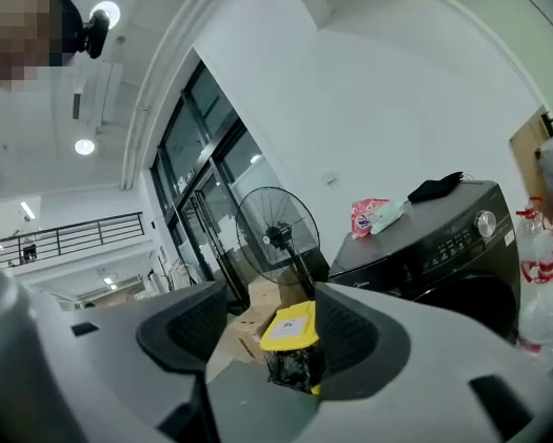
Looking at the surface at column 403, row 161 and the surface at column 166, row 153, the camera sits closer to the surface at column 403, row 161.
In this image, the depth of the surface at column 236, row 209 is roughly 219 centimetres.
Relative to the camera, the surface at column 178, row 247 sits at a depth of 351 centimetres.
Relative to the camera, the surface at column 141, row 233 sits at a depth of 373 centimetres.
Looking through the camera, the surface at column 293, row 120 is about 121 centimetres away.
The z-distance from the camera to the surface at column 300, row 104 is 114 centimetres.
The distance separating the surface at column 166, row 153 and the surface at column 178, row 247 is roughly 239 centimetres.
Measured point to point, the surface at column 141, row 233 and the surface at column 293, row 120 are 491 centimetres apart.
